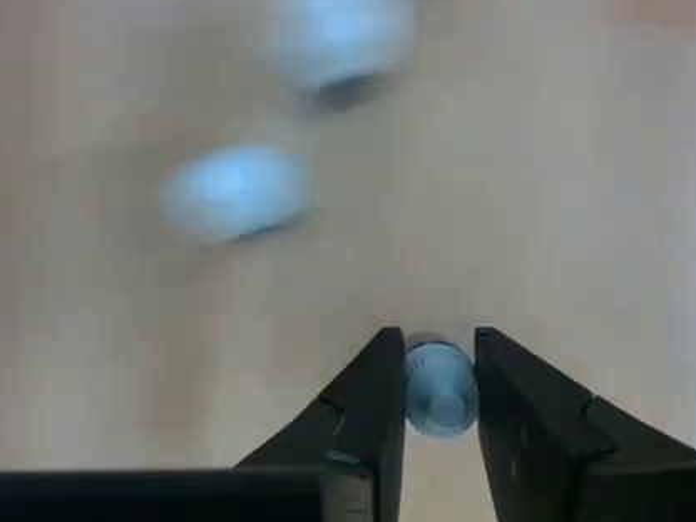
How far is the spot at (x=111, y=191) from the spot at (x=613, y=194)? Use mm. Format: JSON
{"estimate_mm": 131}

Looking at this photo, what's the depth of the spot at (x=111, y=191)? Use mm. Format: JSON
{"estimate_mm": 145}

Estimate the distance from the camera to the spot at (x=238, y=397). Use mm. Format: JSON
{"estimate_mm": 144}

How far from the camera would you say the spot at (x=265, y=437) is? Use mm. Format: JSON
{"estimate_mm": 144}

